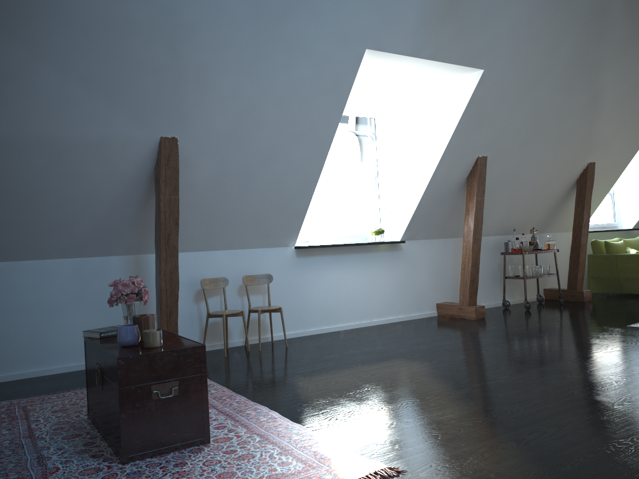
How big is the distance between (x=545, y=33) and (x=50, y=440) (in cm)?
544

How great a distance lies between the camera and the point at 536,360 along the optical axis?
4.16 m

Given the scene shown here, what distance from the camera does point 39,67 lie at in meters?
3.63

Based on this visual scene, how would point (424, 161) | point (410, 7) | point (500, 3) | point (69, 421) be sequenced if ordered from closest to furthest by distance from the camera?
point (69, 421), point (410, 7), point (500, 3), point (424, 161)

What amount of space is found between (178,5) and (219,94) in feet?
2.45

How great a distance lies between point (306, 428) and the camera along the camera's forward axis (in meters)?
2.88

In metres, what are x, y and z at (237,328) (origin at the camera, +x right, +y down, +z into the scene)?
(-0.81, 0.88, 5.46)

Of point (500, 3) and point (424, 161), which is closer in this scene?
point (500, 3)

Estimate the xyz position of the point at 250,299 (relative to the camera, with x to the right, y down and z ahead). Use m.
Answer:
(-0.69, 0.60, 5.55)

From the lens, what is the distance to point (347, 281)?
618 cm

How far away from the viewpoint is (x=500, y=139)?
6.22 m

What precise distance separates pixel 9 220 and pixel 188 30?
199cm

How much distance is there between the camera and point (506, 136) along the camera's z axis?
20.5ft

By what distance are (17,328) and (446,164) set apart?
4434 millimetres

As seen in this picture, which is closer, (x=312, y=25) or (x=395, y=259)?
(x=312, y=25)

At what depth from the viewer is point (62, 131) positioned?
397 centimetres

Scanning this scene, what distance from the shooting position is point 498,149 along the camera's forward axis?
6327mm

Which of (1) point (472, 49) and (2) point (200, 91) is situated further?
(1) point (472, 49)

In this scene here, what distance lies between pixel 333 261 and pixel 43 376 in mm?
3007

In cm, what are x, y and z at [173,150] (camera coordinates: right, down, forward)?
(-116, -71, 440)

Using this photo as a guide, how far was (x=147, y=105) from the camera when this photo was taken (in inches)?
162

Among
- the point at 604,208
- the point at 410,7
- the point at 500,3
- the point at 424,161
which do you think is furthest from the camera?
the point at 604,208

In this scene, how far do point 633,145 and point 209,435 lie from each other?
284 inches
